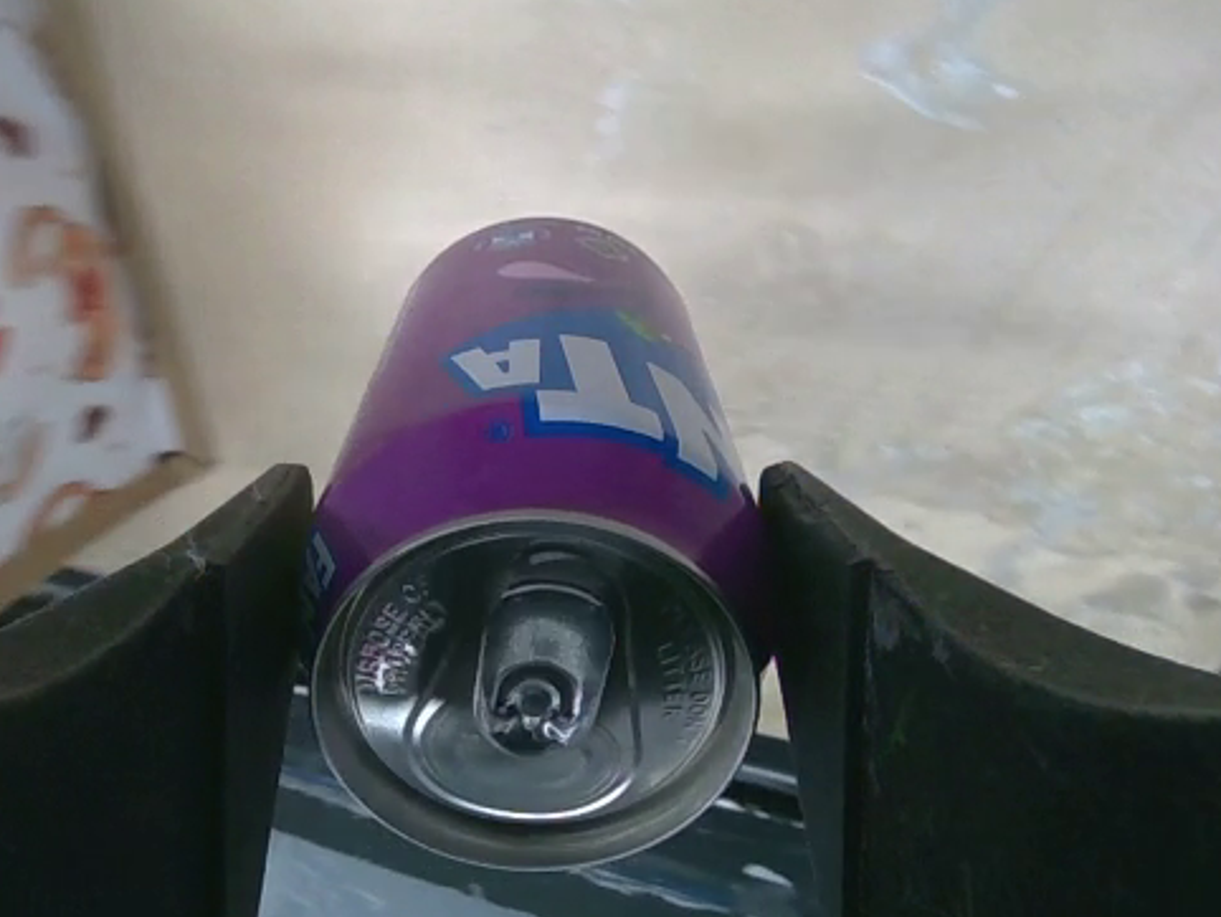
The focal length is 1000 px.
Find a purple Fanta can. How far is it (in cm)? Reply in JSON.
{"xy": [543, 601], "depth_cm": 11.3}
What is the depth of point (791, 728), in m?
0.12
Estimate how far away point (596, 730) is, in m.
0.12
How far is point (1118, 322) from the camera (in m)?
0.26
